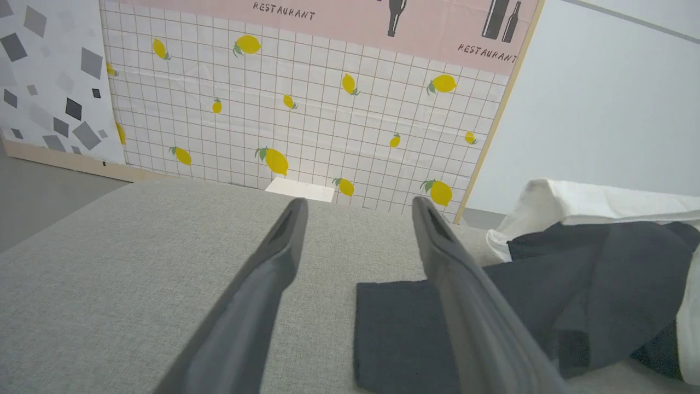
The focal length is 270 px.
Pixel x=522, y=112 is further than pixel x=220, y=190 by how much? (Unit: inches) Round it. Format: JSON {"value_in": 22}
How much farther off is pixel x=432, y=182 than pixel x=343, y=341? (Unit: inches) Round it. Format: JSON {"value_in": 29}
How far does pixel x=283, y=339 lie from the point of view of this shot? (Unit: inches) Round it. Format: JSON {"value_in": 9}
